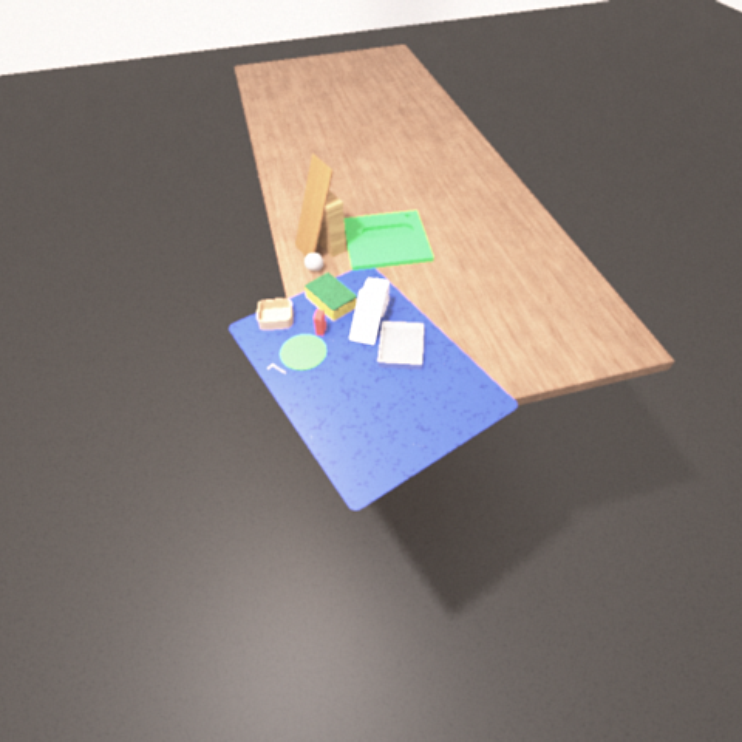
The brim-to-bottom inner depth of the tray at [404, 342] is 1.4cm.
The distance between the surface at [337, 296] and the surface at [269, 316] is 15.6cm.
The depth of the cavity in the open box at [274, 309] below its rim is 2.5cm.
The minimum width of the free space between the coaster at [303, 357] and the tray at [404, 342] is 10.8cm.
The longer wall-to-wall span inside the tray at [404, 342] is 10.2cm.
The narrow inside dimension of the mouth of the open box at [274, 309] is 6.0cm.
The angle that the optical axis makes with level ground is 52 deg.
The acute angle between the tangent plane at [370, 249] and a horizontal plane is 0 deg.
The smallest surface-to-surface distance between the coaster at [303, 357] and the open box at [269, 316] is 3.2cm.
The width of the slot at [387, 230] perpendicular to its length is 4.7cm.
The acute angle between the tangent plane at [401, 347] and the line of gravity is 90 deg.
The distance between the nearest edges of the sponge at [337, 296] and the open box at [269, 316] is 4.5cm.
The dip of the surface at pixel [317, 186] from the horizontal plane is 70 deg.
